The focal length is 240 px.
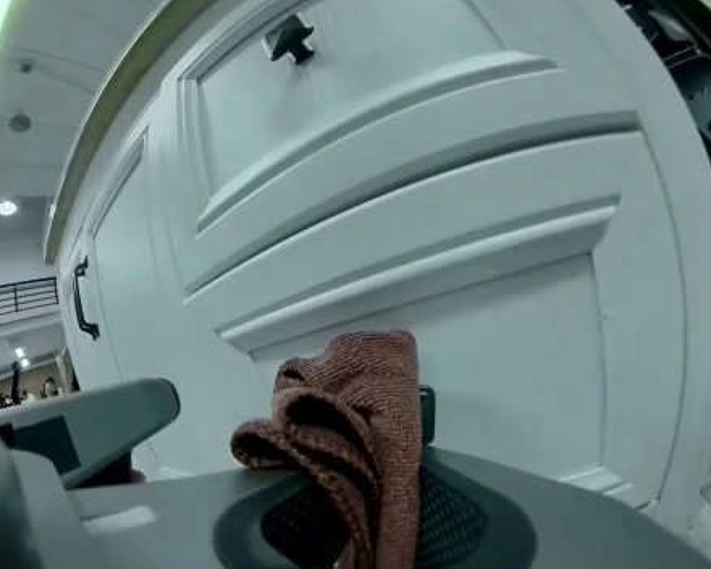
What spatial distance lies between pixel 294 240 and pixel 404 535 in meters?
0.14

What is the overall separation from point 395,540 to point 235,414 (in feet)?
0.47

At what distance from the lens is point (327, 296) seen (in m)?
0.12

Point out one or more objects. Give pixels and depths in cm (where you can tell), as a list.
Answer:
- bunched cloth (349, 427): 7.2 cm
- dark knob (429, 414)

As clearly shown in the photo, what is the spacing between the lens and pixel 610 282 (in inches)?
2.96

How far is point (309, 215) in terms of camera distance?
0.407ft

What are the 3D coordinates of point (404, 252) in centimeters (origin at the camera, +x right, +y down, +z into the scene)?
(2.1, -1.4, 10.6)

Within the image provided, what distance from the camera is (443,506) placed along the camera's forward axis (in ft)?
0.18

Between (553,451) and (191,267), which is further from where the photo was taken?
(191,267)

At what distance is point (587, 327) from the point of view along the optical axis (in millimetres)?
81

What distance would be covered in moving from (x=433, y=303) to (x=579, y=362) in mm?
78

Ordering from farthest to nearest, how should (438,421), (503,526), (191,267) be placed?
1. (191,267)
2. (438,421)
3. (503,526)

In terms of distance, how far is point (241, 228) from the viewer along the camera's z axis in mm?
142

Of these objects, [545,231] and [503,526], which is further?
[545,231]

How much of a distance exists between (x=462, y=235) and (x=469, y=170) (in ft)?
0.09

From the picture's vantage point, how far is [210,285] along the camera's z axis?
0.506ft

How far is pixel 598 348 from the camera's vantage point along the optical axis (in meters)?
0.08

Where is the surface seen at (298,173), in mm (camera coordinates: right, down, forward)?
(-30, -58, 126)
